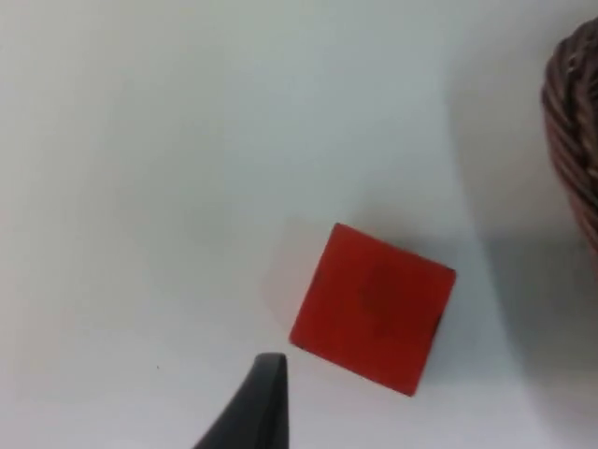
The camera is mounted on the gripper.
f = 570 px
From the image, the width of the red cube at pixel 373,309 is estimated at 0.05 meters.
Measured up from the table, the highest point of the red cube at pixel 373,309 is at 0.05 meters.
